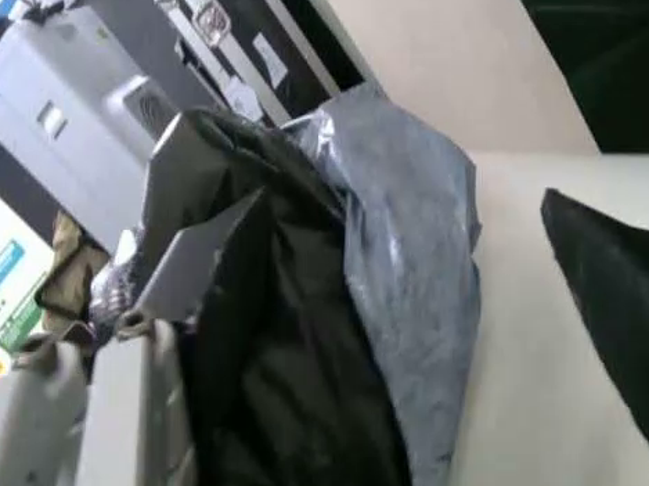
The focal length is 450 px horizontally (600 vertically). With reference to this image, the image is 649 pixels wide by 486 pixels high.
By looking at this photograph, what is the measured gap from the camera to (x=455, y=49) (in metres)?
0.58

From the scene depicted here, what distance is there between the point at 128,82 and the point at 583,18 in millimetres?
1700

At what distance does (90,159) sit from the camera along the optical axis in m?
1.52

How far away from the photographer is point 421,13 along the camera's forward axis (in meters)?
0.59

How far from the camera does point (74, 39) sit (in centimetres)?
159.6

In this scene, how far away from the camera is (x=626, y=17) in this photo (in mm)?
341

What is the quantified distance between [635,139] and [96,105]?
1.54 meters

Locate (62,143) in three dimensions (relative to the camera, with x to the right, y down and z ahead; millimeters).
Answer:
(-843, -243, 1497)

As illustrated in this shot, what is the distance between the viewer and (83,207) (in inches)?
61.83

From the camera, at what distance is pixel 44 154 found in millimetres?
1507

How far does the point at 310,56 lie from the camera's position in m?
1.20

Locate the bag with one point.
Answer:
[335, 348]

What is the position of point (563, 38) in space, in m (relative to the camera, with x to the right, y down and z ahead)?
(0.211, -0.135, 0.374)

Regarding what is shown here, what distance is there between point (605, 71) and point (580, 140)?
164 millimetres

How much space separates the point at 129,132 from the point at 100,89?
5.66 inches
